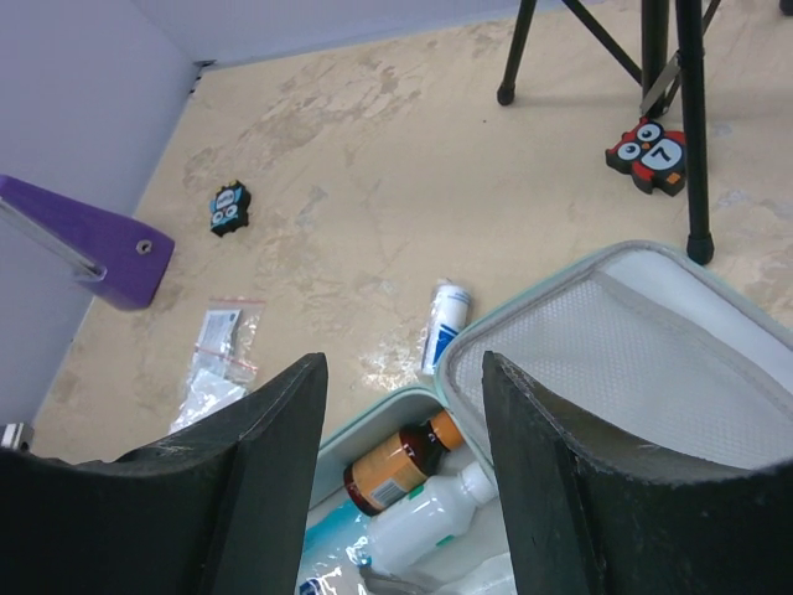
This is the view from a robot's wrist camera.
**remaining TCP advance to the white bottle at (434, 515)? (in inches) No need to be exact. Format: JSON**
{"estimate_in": 1}

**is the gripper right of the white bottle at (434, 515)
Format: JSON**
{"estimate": false}

